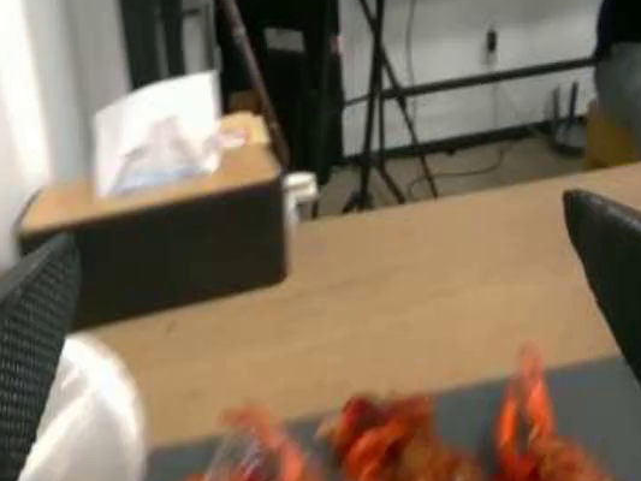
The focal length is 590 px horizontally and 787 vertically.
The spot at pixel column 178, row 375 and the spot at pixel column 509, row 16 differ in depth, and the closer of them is the spot at pixel column 178, row 375.
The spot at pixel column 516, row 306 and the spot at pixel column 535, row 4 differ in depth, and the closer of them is the spot at pixel column 516, row 306.
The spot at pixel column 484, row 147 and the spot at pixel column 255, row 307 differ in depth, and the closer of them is the spot at pixel column 255, row 307.
